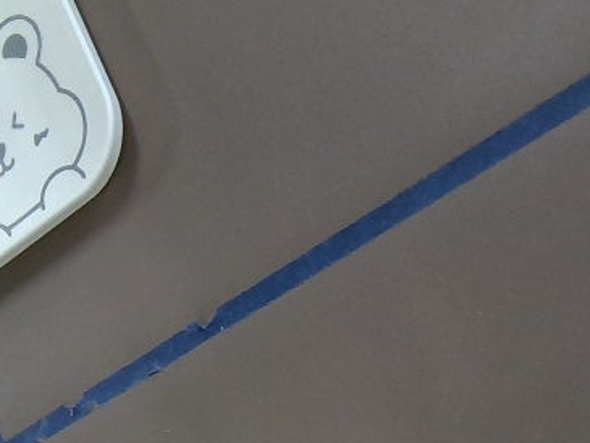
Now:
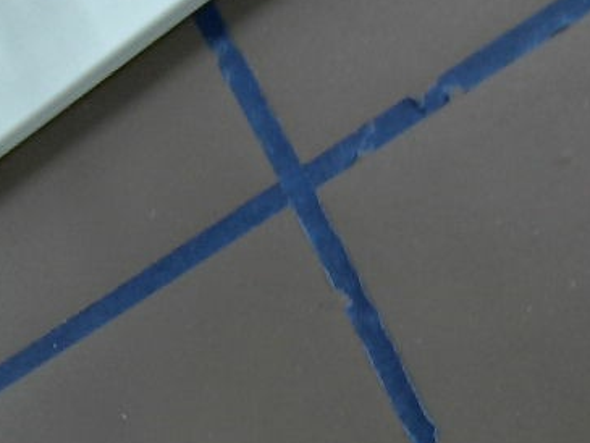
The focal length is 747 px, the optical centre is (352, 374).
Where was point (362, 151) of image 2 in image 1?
[39, 438]
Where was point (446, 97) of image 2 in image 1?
[88, 409]
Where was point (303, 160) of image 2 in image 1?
[4, 439]
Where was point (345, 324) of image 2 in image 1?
out of view
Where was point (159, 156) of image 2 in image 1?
out of view
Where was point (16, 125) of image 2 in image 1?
out of view
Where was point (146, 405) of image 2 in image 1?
out of view
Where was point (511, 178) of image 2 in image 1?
out of view
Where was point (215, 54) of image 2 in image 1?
out of view
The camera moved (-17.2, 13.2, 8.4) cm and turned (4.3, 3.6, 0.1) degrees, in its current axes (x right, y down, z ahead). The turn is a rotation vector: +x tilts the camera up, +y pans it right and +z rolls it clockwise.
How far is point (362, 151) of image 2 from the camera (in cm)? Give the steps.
Match in image 1: (39, 438)
Lens distortion: small
Without the rotation = (39, 438) rotated by (-4.3, -3.6, -0.1) degrees = (-21, 498)
Disparity in x = -21 - 362 = -383 px
Pixels from centre = -21 - 352 = -373 px
Depth = (focal length * move right - pixels from centre * move ahead) / disparity = (747 * (-17.2) - (-373) * 8.4) / (-383) = (-12848.4 - (-3133.2)) / (-383) = -9715.2 / (-383) = 25.4 cm
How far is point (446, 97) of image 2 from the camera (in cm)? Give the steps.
Match in image 1: (88, 409)
Lens distortion: small
Without the rotation = (88, 409) rotated by (-4.3, -3.6, -0.1) degrees = (32, 468)
Disparity in x = 32 - 446 = -414 px
Pixels from centre = 32 - 352 = -320 px
Depth = (focal length * move right - pixels from centre * move ahead) / disparity = (747 * (-17.2) - (-320) * 8.4) / (-414) = (-12848.4 - (-2688)) / (-414) = -10160.4 / (-414) = 24.5 cm
